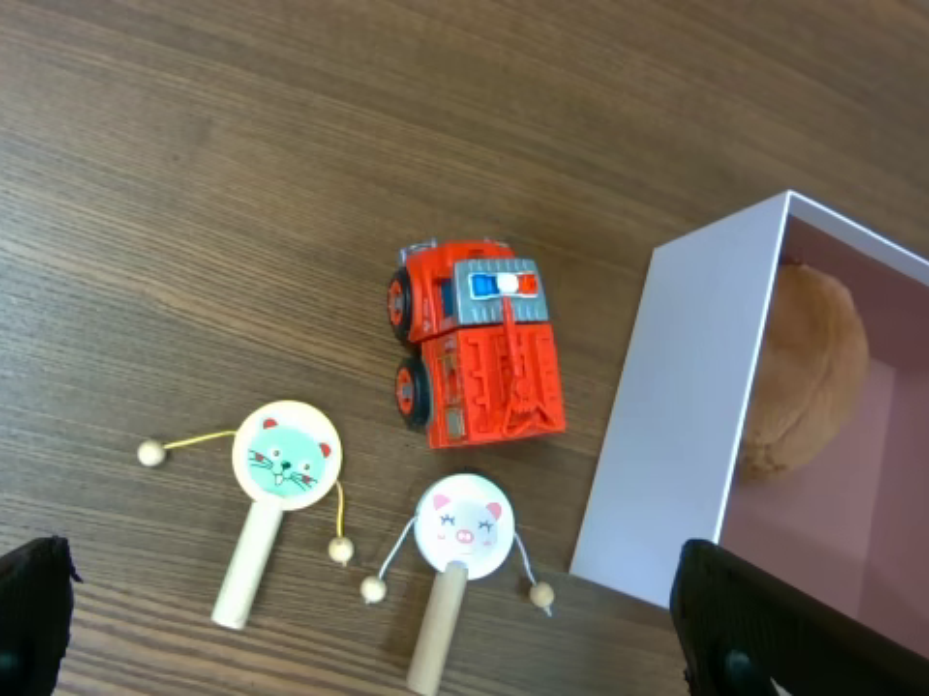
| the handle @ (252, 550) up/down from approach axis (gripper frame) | Down by 5.0 in. |
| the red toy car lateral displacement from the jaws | Right by 1.5 in. |
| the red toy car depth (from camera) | 10.2 in. |
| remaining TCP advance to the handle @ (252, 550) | 5.4 in. |
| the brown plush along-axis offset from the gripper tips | 6.9 in. |
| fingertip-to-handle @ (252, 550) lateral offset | Left by 2.1 in. |
